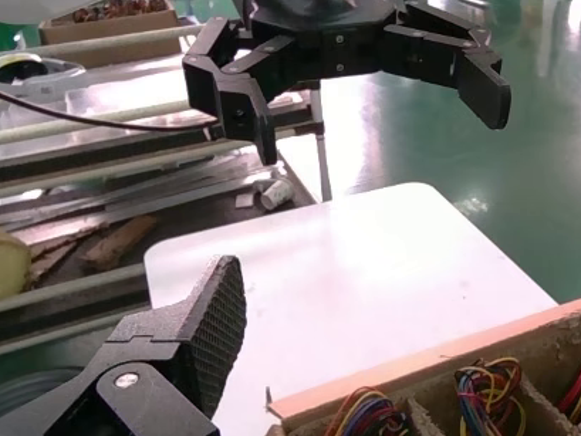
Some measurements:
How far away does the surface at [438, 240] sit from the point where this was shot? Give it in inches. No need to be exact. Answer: 41 in.
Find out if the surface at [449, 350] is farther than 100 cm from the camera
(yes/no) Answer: No.
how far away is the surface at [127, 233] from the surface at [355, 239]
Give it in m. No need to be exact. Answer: 0.72 m.
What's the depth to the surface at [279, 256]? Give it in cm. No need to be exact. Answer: 106 cm.
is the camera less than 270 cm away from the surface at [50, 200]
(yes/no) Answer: Yes.
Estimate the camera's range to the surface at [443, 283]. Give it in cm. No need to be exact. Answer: 93 cm.
